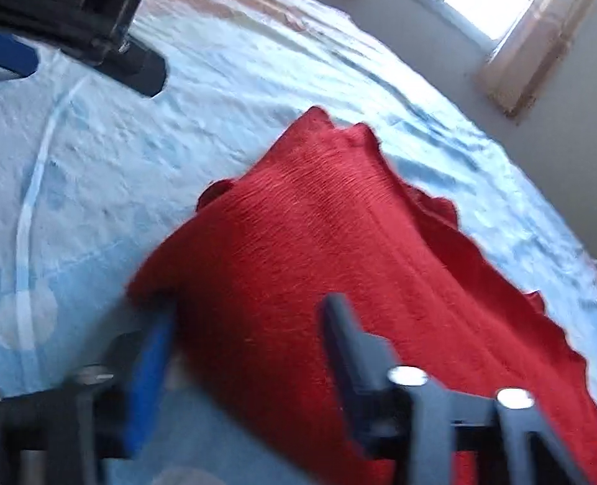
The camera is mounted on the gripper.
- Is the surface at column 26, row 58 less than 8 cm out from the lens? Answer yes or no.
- No.
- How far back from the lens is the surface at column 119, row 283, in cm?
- 12.1 cm.
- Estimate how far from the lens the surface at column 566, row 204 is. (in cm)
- 172.0 cm.
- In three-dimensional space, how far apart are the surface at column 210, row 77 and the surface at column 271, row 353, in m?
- 0.232 m.
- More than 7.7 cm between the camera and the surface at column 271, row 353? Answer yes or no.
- Yes.
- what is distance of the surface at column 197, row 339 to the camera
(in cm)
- 11.5 cm.
